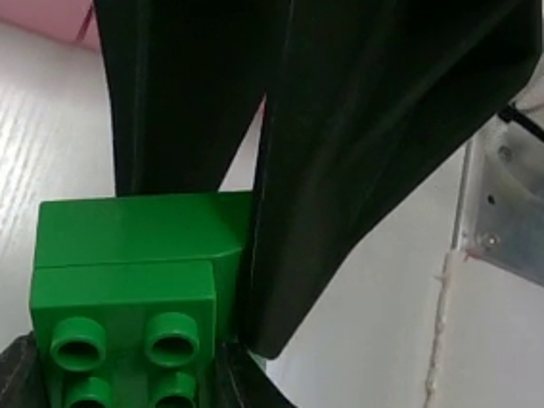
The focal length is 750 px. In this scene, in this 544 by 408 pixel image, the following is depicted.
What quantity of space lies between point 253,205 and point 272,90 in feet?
0.069

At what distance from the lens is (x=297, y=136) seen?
0.122 m

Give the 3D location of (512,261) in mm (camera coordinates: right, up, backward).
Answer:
(148, -37, -490)

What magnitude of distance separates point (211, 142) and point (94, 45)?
0.886 ft

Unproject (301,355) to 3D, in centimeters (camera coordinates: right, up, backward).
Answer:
(1.5, -8.2, -40.7)

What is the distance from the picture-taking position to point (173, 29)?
140mm

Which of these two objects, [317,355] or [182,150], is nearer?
[182,150]

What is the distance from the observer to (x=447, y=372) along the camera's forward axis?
442 millimetres

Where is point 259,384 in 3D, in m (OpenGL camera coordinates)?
(-0.002, -0.028, -0.115)

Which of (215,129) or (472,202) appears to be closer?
(215,129)

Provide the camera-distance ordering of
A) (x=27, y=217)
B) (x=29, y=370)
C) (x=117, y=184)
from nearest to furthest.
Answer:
(x=29, y=370), (x=117, y=184), (x=27, y=217)

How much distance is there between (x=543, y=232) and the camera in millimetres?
510

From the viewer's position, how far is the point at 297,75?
0.117 meters

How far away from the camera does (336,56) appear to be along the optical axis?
0.113 meters

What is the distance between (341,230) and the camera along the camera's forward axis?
0.464ft

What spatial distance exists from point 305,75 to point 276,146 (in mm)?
13

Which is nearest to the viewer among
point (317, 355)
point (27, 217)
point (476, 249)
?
point (27, 217)

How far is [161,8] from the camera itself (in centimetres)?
13.5

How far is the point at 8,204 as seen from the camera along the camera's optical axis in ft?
1.196

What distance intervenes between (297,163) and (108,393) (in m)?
0.054

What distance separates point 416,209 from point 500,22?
1.119ft

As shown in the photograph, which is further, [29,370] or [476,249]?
[476,249]
